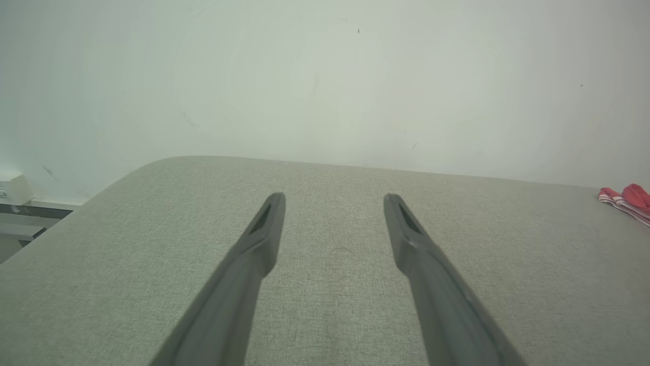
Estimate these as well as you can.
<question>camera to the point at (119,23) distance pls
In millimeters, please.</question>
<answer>512 mm</answer>
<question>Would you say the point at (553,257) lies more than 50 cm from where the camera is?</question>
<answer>No</answer>
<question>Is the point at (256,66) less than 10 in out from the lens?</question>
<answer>No</answer>
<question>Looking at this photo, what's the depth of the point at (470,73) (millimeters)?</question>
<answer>554 mm</answer>
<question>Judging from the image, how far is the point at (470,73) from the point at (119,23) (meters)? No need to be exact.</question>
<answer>0.79 m</answer>
